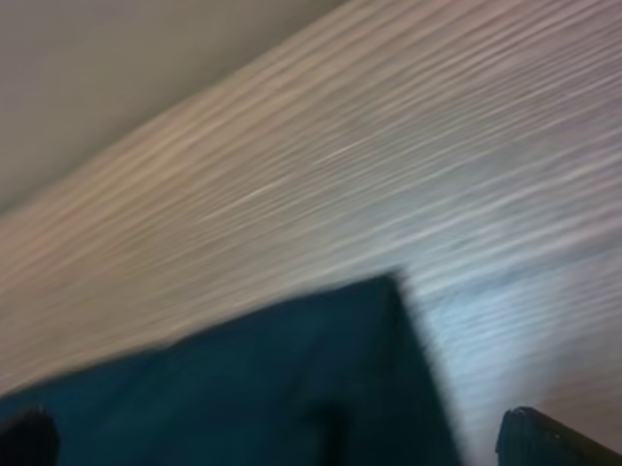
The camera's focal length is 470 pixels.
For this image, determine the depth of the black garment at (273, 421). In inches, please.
9.1
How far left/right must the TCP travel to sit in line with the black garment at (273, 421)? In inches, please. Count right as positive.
-0.1
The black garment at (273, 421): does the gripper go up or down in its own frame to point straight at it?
down
